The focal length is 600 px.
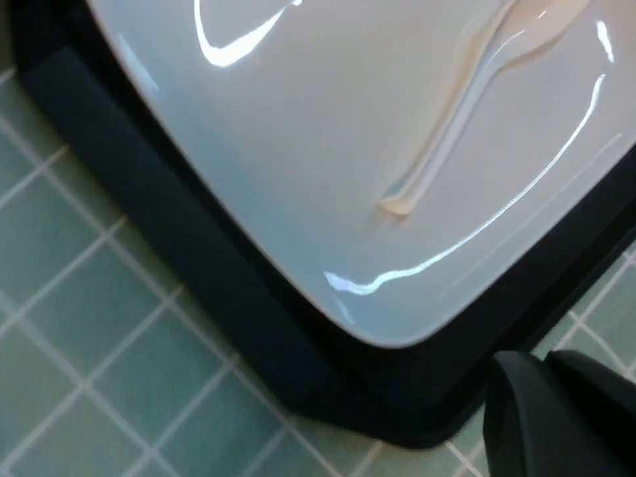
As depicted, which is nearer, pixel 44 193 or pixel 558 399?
pixel 558 399

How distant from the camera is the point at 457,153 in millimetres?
301

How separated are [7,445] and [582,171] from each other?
0.985 ft

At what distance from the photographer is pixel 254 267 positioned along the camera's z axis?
0.26 meters

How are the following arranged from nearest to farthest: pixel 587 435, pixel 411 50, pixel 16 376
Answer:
pixel 587 435 < pixel 16 376 < pixel 411 50

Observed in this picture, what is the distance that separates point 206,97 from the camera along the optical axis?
0.881 ft

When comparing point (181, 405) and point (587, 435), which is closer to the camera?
point (587, 435)

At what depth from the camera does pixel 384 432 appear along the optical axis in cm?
28.0

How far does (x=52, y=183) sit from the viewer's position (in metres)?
0.25

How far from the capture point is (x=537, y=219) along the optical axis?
0.31 metres

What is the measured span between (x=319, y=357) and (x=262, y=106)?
118mm

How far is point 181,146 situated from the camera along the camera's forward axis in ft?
0.84

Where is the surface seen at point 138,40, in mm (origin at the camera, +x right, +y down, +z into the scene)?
(-78, -85, 259)

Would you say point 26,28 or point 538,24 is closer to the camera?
point 26,28

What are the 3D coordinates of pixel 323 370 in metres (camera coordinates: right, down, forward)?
(0.003, 0.060, 0.272)

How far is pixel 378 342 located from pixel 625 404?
183 millimetres

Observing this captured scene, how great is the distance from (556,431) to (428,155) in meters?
0.22

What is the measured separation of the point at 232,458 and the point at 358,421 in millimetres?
59

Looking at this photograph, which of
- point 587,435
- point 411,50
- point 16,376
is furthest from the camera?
point 411,50

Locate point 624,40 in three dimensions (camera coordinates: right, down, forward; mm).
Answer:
(167, -108, 332)

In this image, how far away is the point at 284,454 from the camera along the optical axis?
270mm

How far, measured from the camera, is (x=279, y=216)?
0.27 m

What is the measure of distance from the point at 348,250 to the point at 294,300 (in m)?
0.04
